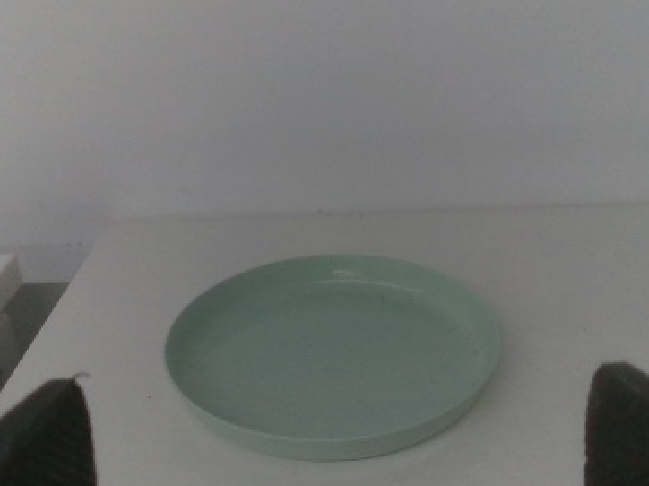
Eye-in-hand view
<question>Determine if the end effector, advanced 200 millimetres along its pointing direction, would still be short of the green bowl at 336,348. Yes or no?</question>
<answer>Yes</answer>
